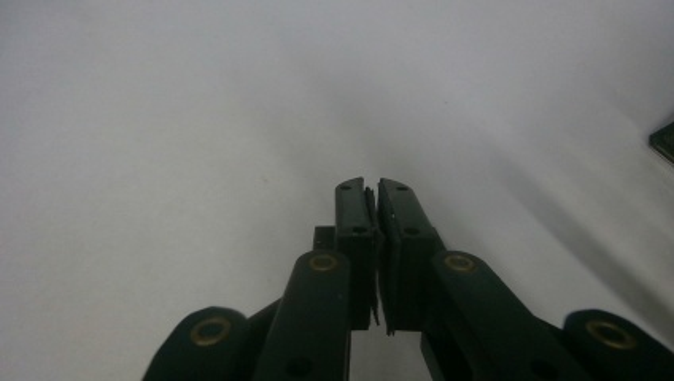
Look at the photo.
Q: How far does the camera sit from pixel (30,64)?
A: 14.8 cm from the camera.
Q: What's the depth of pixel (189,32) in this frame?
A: Its depth is about 15.8 cm.
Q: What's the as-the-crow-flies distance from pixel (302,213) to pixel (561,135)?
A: 11.4 cm or so.
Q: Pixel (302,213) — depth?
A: Pixel (302,213) sits about 13.0 cm away.
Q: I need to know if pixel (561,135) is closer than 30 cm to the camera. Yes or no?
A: yes
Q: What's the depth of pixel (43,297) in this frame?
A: Its depth is about 11.7 cm.
